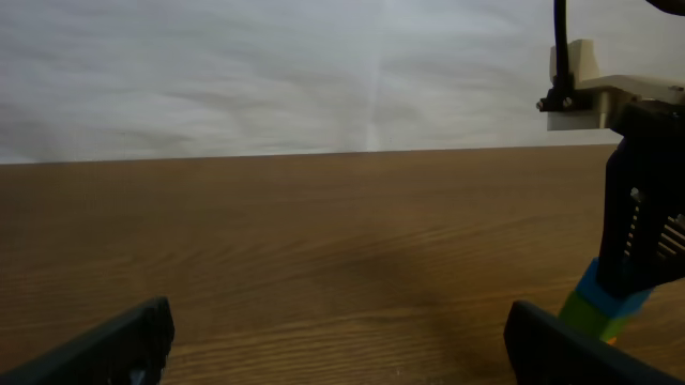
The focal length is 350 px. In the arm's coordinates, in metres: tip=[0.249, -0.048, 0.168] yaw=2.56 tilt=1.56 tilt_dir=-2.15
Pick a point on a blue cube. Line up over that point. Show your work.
Blue cube: at (609, 303)
Going straight down, the gripper lands: below the image
Error right in the image ≈ 0.170 m
Error up in the image ≈ 0.098 m
Image right, in the arm's axes = (cos(yaw), sin(yaw)) = (cos(2.56), sin(2.56)) = (-0.836, 0.549)
Image up, in the arm's axes = (-sin(yaw), cos(yaw)) = (-0.549, -0.836)
Move = error right × image right + error up × image up = 0.170 × (-0.836, 0.549) + 0.098 × (-0.549, -0.836) = (-0.196, 0.011) m
New position = tip + move = (0.249, -0.048) + (-0.196, 0.011) = (0.053, -0.037) m
Distance to move = √((-0.196)² + 0.011²) = 0.196 m
Lined up before moving (within 0.02 m)? 0.196 ≥ 0.02, so no
